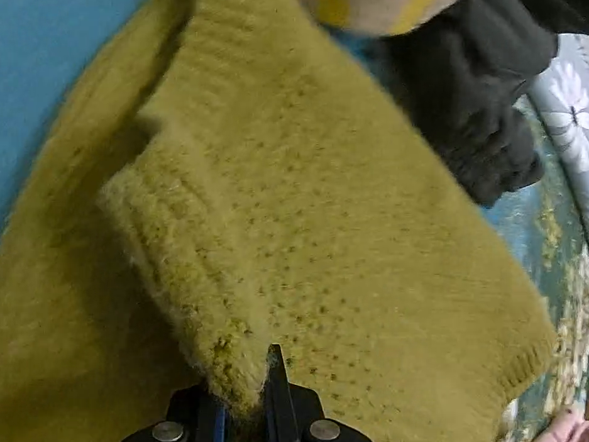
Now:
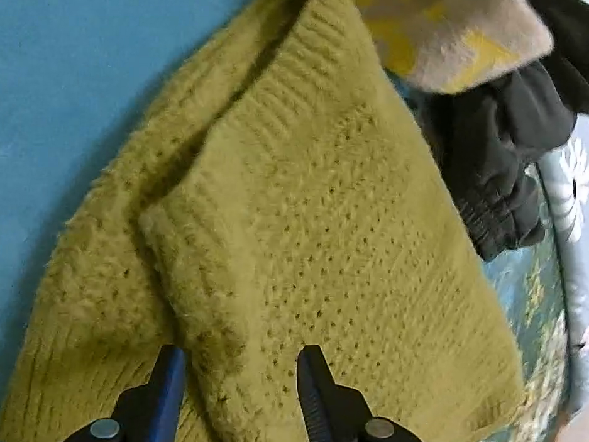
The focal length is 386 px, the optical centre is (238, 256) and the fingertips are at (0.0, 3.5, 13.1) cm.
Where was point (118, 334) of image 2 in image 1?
[61, 366]
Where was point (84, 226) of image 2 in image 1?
[7, 263]
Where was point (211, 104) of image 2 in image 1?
[113, 105]
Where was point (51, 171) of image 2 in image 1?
out of view
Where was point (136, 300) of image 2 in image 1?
[70, 329]
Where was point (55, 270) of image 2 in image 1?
out of view
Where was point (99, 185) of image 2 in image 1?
[12, 219]
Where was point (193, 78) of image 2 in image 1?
[90, 85]
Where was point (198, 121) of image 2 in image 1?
[101, 124]
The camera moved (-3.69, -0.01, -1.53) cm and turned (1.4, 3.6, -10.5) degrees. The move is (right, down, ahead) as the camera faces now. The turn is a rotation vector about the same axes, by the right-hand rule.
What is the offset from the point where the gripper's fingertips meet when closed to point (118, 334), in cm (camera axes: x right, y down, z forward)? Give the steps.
Same point in image 1: (61, 366)
Lens distortion: too large to triangulate
Depth by eye: about 14.1 cm
Right of the camera: about -4.6 cm
Down from the camera: about 3.0 cm
Offset = (right, down, depth) - fingertips = (-4.6, 3.0, 14.1) - (0.0, 3.5, 13.1) = (-4.6, -0.5, 1.0) cm
Between the fingers? maybe
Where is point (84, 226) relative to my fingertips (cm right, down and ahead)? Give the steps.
Same point in image 1: (7, 263)
Lens distortion: too large to triangulate
Depth by eye: about 13.6 cm
Right of the camera: about -5.7 cm
Down from the camera: about -1.1 cm
Offset = (right, down, depth) - fingertips = (-5.7, -1.1, 13.6) - (0.0, 3.5, 13.1) = (-5.7, -4.6, 0.5) cm
Between the fingers? no
